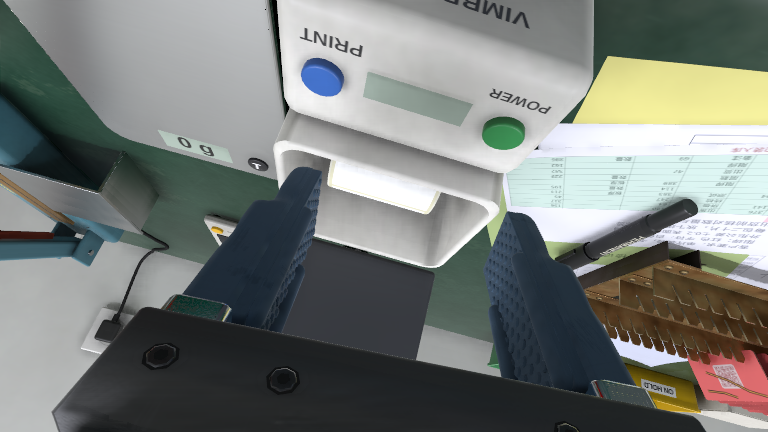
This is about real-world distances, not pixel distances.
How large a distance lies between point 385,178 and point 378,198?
20mm

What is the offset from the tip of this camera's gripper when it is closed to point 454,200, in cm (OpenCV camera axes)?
(3.8, -1.3, 11.5)

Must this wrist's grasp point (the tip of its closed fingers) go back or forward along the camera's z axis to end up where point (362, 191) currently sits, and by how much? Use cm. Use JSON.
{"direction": "forward", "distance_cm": 7.8}

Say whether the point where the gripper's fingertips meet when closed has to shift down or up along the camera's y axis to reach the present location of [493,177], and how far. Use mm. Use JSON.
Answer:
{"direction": "up", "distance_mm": 20}

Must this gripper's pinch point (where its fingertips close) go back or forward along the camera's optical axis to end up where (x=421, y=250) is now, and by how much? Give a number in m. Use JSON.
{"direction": "forward", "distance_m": 0.127}

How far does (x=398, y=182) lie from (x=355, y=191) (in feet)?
0.094

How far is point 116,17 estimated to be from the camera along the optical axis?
0.759 ft

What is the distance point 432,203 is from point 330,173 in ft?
0.194

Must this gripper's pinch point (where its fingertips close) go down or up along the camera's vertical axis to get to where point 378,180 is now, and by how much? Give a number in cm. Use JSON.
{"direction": "up", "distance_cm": 2.2}

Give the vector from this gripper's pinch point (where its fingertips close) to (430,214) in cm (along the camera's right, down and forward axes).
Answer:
(2.5, -0.4, 13.9)

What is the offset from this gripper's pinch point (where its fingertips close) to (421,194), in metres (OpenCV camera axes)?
(0.012, -0.014, 0.069)

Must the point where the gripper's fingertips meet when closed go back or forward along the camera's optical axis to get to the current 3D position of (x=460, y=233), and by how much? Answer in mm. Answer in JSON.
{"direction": "forward", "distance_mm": 77}

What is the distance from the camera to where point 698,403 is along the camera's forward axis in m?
0.781

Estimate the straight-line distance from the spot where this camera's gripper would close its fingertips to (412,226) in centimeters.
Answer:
13.4

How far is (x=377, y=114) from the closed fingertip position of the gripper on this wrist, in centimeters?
4.7

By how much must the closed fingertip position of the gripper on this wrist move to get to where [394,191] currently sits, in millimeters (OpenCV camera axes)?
(-3, -16, 71)

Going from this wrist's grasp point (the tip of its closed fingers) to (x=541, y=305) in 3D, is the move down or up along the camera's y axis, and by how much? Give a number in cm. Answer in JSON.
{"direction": "down", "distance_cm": 2.0}

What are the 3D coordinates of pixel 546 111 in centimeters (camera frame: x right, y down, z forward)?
(5.7, -3.7, 14.2)

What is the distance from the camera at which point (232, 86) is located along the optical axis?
10.36 inches

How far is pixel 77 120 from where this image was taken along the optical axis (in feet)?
1.299
